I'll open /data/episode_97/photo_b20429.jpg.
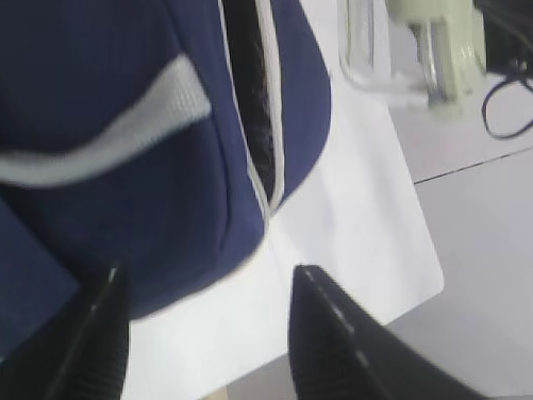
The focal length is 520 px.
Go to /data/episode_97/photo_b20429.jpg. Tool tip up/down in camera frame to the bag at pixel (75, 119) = up
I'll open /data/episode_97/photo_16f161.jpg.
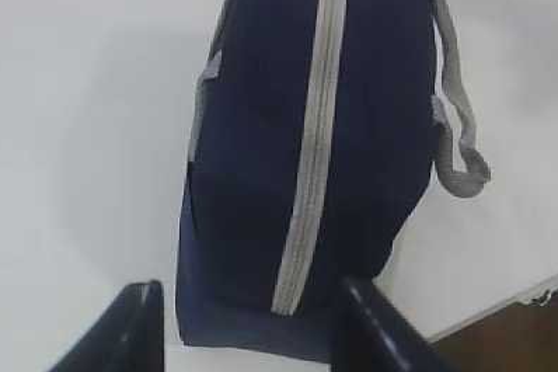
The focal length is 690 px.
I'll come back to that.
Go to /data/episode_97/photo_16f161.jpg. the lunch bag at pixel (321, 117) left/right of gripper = right
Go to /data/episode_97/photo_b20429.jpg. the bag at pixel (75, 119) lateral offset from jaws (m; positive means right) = -0.046
